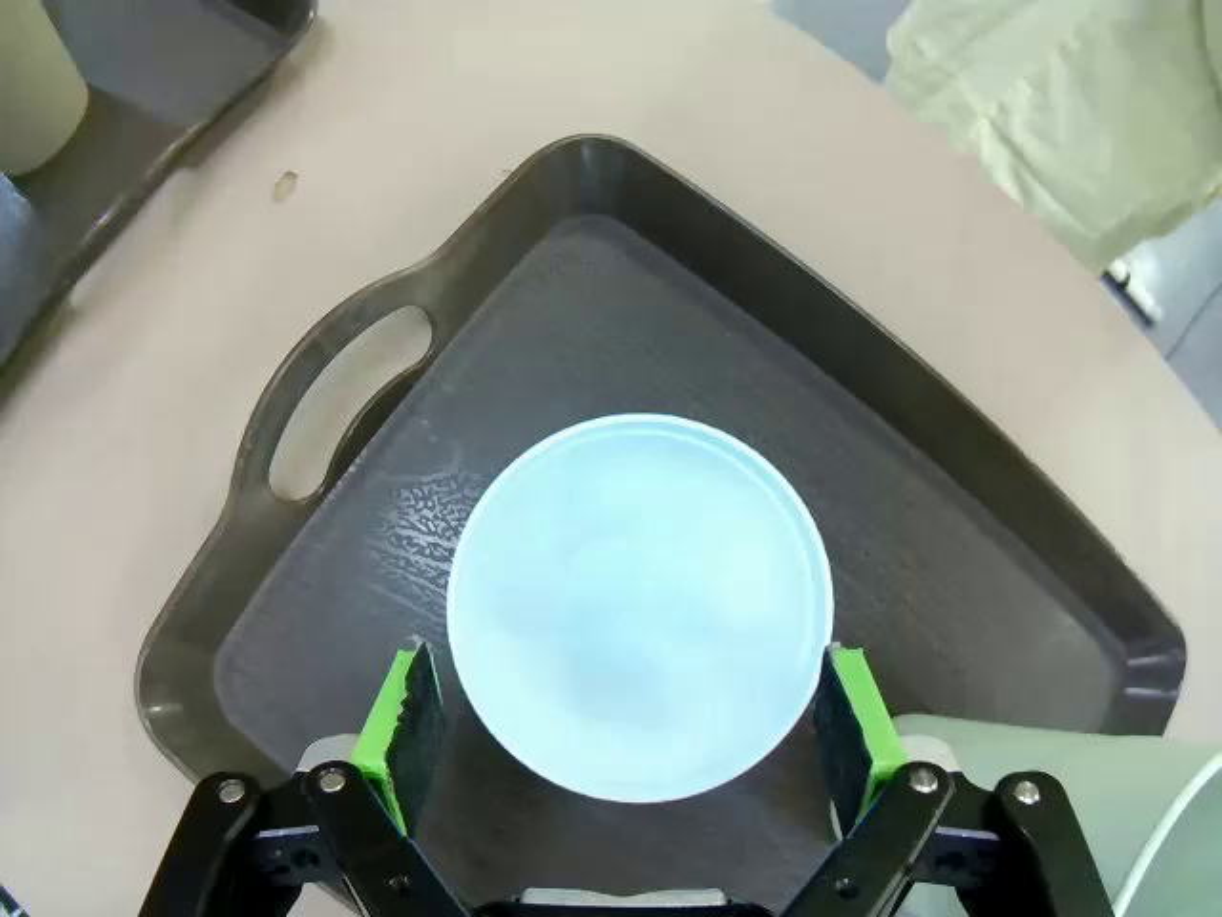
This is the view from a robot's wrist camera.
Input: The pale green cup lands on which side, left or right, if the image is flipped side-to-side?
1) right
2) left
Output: 2)
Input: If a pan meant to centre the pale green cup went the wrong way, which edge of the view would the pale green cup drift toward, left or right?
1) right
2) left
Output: 1)
